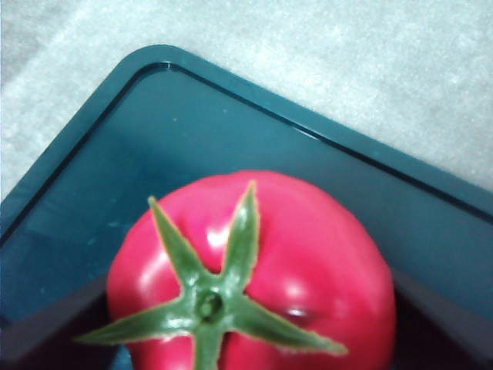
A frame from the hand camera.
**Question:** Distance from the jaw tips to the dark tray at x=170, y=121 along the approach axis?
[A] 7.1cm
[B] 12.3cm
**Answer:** [A] 7.1cm

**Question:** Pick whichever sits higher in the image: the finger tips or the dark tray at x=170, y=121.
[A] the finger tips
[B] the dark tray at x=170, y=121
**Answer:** [B] the dark tray at x=170, y=121

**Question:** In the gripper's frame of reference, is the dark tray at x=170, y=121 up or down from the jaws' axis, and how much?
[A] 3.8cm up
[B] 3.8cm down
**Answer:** [A] 3.8cm up

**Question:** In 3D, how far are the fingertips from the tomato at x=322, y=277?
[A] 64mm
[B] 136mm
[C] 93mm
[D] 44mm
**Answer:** [D] 44mm

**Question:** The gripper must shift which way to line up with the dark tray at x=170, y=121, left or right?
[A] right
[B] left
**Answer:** [B] left

